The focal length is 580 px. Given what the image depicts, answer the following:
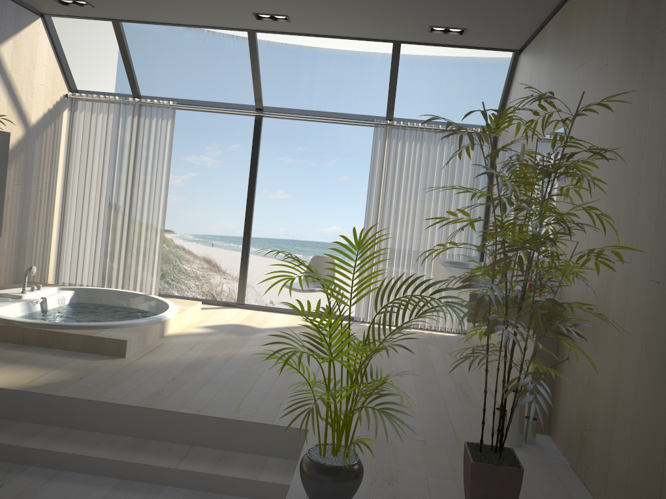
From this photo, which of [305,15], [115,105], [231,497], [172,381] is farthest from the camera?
[115,105]

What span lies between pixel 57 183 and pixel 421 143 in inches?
152

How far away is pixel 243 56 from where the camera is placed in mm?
15713

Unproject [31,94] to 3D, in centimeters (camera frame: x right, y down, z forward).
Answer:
(-291, -149, 550)

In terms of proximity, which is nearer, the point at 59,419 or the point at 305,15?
the point at 59,419

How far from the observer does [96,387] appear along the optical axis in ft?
11.3

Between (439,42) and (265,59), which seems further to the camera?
(265,59)

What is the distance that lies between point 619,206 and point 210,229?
1413cm

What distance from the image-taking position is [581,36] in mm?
3434

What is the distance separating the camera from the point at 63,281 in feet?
20.6

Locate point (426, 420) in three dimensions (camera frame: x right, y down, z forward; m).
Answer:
(0.54, 1.00, 3.45)

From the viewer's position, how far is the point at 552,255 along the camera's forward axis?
88.9 inches

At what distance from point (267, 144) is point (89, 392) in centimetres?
1331

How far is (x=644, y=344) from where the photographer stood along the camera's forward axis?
7.62 ft

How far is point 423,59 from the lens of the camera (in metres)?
15.7

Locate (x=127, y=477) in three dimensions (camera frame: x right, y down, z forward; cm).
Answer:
(-102, 113, 295)

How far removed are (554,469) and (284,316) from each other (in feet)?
11.3

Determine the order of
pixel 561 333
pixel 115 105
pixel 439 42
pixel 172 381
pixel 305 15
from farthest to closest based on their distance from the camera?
pixel 115 105, pixel 439 42, pixel 305 15, pixel 172 381, pixel 561 333

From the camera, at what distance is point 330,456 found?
2.35m

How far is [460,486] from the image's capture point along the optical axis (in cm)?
267

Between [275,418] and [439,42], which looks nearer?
[275,418]

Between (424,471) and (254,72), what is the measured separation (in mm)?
4212

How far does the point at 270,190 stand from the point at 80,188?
33.4 ft
